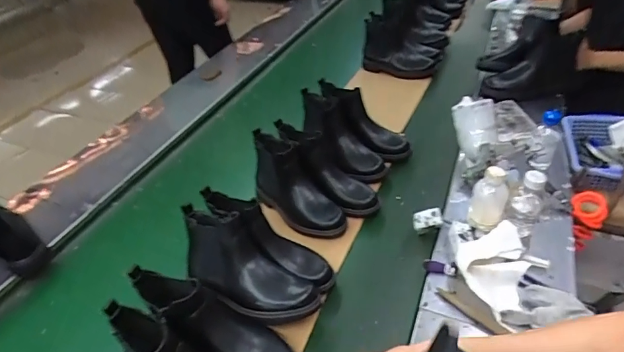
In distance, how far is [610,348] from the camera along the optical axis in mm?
356

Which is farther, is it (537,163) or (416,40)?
(416,40)

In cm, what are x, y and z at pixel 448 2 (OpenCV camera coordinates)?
(62.5, -79.4, 187.3)

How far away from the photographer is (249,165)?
1238 mm

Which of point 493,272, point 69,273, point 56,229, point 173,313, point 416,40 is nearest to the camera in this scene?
point 173,313

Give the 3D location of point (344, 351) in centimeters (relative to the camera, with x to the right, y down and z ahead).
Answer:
(5.4, 29.0, 67.5)

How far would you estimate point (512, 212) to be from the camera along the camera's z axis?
78.9 cm

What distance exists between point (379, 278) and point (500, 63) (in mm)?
830

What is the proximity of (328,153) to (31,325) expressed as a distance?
0.661 m

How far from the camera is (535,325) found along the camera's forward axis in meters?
0.629

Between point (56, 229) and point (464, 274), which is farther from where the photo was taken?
point (56, 229)

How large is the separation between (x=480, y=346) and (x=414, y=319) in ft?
0.992

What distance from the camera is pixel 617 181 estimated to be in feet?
2.955

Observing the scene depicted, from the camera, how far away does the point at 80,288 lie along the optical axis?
81.5cm

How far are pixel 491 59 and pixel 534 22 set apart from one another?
342 millimetres

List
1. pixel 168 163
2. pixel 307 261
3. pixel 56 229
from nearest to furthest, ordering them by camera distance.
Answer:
1. pixel 307 261
2. pixel 56 229
3. pixel 168 163

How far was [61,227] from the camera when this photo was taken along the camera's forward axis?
973mm

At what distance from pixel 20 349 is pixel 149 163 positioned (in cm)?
51.5

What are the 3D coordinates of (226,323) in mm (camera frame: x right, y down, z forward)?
(-131, 225, 626)

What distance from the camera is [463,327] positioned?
64.8 centimetres

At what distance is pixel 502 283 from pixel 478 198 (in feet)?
0.501

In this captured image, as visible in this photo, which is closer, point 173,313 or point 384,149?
point 173,313

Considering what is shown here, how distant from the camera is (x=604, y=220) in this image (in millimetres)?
844
